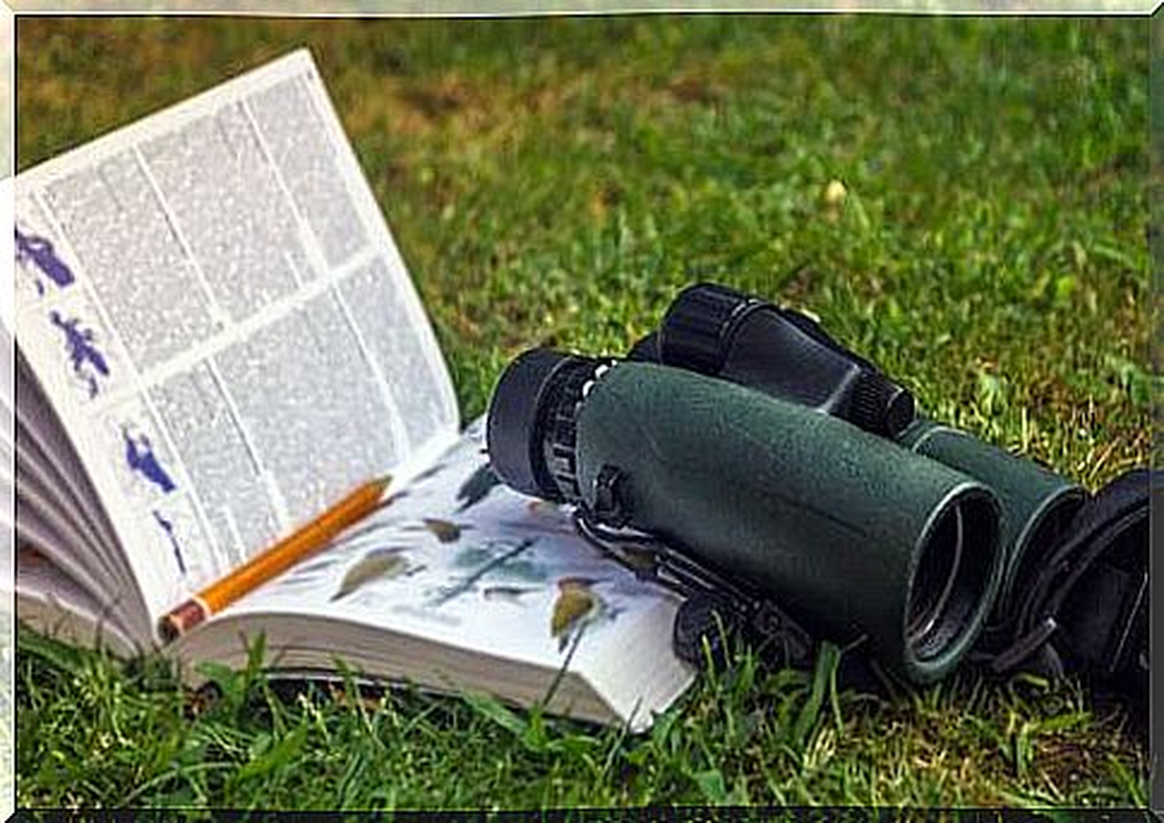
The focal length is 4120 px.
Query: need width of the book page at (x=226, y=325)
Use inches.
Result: 5.4
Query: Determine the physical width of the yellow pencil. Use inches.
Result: 0.3
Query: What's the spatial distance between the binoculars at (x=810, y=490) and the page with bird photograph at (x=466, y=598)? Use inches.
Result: 4.6
